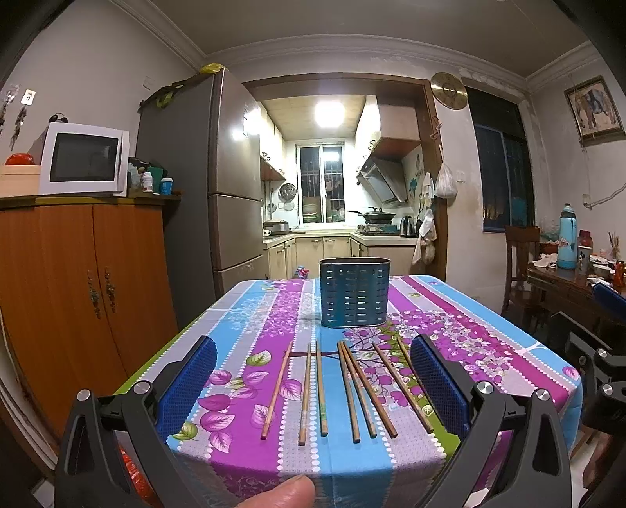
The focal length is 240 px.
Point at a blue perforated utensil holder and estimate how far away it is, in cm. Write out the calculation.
Pixel: (353, 284)
Edge pixels: (320, 293), (387, 291)
Size in pixels = sqrt((387 - 320)^2 + (293 - 291)^2) = 67 px
Real size ≈ 14.3 cm
Distance from the camera = focal length * real size / size in pixels = 240 * 14.3 / 67 = 51.2 cm
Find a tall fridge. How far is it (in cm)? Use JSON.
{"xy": [198, 136], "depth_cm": 94.1}
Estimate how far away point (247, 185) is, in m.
1.283
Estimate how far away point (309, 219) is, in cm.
388.4
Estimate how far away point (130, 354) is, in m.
0.682
